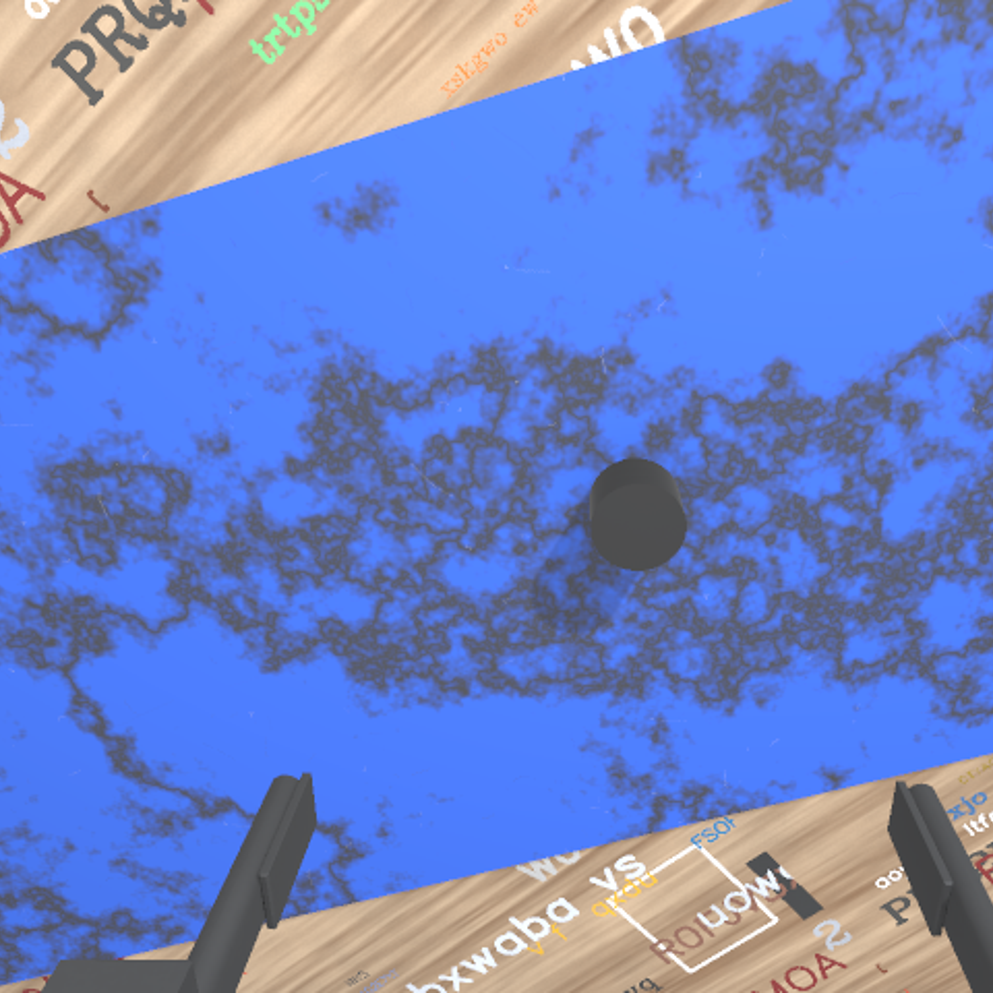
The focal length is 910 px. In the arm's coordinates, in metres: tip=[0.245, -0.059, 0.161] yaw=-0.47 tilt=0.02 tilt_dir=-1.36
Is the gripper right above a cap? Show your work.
Cap: at (636, 516)
Spot straight below the gripper: (587, 398)
Offset right in the image ≈ 0.018 m
Offset up in the image ≈ -0.036 m
Image right, in the arm's axes = (cos(yaw), sin(yaw)) = (cos(-0.47), sin(-0.47)) = (0.892, -0.453)
Image up, in the arm's axes = (-sin(yaw), cos(yaw)) = (0.453, 0.892)
Move = offset right × image right + offset up × image up = 0.018 × (0.892, -0.453) + (-0.036) × (0.453, 0.892) = (0.000, -0.040) m
Goal = tip + move = (0.245, -0.059) + (0.000, -0.040) = (0.245, -0.099) m
Length of the move = √(0.000² + (-0.040)²) = 0.040 m
Lined up (within 0.02 m)? 0.040 ≥ 0.02, so no
